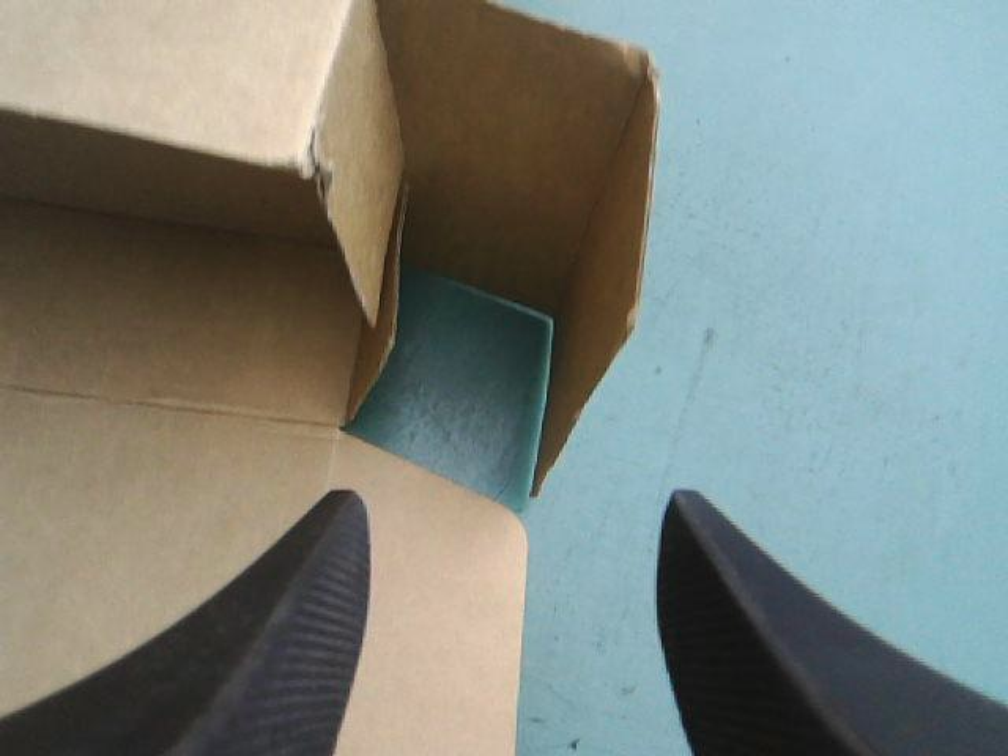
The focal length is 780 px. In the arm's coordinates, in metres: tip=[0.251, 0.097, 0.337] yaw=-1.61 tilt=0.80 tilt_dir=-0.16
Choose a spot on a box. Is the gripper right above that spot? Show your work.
Box: at (208, 260)
Going straight down, the gripper lands at: (427, 647)
Error right in the image ≈ -0.123 m
Error up in the image ≈ 0.184 m
Image right, in the arm's axes = (cos(yaw), sin(yaw)) = (cos(-1.61), sin(-1.61)) = (-0.039, -0.999)
Image up, in the arm's axes = (-sin(yaw), cos(yaw)) = (0.999, -0.039)
Move = error right × image right + error up × image up = -0.123 × (-0.039, -0.999) + 0.184 × (0.999, -0.039) = (0.189, 0.116) m
Goal = tip + move = (0.251, 0.097) + (0.189, 0.116) = (0.440, 0.213) m
Distance to move = √(0.189² + 0.116²) = 0.222 m
Lined up (within 0.02 m)? 0.222 ≥ 0.02, so no
